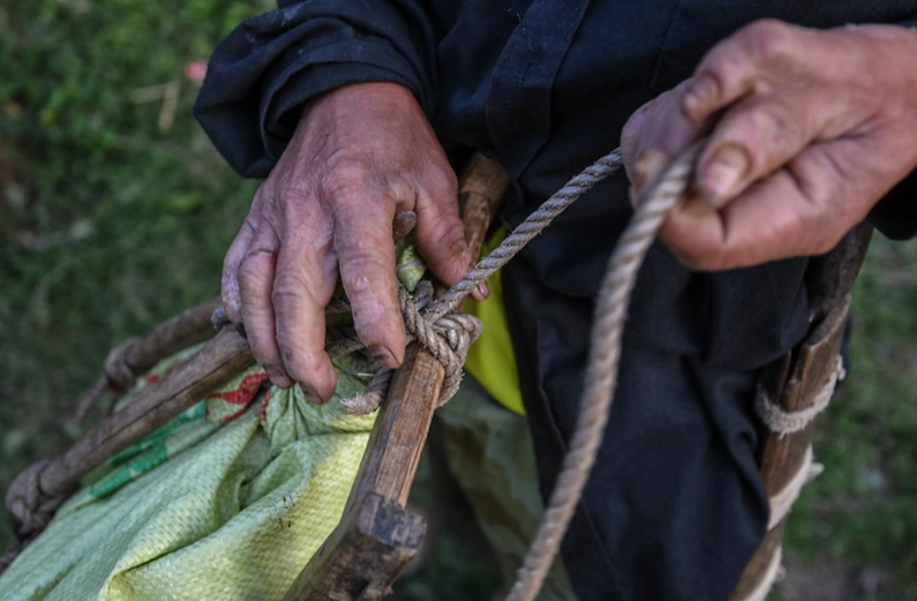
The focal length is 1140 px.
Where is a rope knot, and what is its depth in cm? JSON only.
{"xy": [433, 340], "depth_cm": 57.5}
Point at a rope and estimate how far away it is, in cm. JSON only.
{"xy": [444, 313], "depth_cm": 59.0}
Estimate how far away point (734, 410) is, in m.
0.698
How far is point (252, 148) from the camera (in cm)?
72.0
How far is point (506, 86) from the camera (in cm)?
61.5
